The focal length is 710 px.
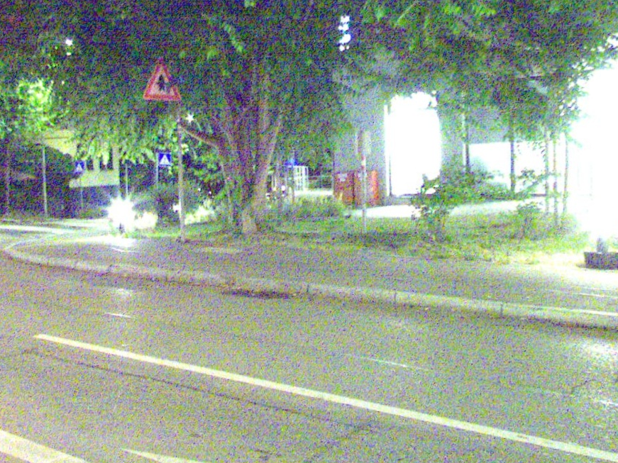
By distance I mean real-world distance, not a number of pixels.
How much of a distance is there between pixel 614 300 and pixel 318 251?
4.54 metres

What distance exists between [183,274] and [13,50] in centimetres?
512

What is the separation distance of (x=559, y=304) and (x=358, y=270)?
8.45 feet

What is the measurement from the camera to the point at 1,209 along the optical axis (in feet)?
118

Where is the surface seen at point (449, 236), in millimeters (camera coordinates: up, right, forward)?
(-66, 2277, 12378)

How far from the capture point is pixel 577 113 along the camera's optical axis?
36.2 feet

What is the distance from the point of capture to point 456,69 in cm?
1164

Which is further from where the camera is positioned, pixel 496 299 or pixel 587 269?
pixel 587 269

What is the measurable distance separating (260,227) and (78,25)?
4.82m

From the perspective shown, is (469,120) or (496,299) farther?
(469,120)

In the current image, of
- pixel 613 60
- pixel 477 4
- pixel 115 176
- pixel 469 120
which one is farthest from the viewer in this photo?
pixel 115 176

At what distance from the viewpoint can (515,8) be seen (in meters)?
12.2

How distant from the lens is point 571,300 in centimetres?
751

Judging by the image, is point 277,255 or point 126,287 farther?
point 277,255

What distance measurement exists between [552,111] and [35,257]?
27.2 feet

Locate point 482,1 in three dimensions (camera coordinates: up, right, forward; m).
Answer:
(2.59, 1.97, 8.43)

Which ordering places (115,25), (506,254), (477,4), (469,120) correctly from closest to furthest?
(477,4) < (506,254) < (115,25) < (469,120)

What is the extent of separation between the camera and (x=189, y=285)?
9193 mm

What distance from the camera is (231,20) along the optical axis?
9.28 m

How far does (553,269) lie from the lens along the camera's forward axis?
9.10 meters

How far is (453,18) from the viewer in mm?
8559

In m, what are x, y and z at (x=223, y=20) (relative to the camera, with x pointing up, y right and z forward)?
(2.74, -1.14, 9.24)

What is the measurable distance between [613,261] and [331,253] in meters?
3.66
